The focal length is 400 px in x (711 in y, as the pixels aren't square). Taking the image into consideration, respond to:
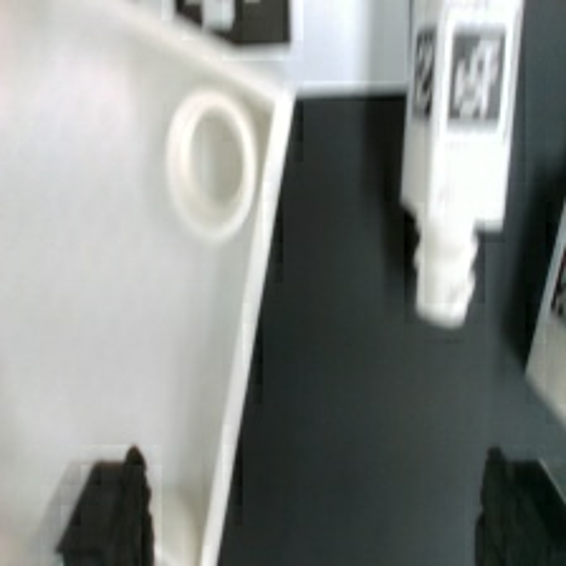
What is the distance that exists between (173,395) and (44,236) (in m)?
0.070

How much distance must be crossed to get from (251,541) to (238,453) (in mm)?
30

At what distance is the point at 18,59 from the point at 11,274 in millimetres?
54

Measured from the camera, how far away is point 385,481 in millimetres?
207

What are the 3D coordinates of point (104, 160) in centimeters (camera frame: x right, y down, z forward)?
(-8.0, -2.9, 17.6)

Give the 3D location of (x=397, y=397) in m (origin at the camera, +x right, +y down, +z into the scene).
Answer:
(0.056, 0.034, 0.200)

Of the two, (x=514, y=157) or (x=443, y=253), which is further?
(x=514, y=157)

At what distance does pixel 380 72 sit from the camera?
6.86 inches

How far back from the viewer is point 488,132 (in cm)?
15.1

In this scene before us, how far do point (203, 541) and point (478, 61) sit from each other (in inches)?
6.61

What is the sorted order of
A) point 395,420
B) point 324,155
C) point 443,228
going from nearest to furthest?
point 443,228
point 324,155
point 395,420

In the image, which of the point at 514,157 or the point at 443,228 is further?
the point at 514,157

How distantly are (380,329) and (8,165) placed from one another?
0.569ft

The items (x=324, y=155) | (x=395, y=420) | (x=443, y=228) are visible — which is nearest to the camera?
(x=443, y=228)

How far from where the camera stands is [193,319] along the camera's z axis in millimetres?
189

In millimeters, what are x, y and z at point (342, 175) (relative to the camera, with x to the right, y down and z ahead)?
(25, -26, 181)

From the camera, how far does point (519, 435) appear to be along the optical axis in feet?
0.679

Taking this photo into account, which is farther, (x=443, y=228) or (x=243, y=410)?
(x=243, y=410)

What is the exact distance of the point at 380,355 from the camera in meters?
0.196

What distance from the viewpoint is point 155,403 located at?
194 mm

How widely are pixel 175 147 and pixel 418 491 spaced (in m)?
0.154

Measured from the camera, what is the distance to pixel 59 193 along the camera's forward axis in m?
0.178

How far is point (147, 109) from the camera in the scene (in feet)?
0.568
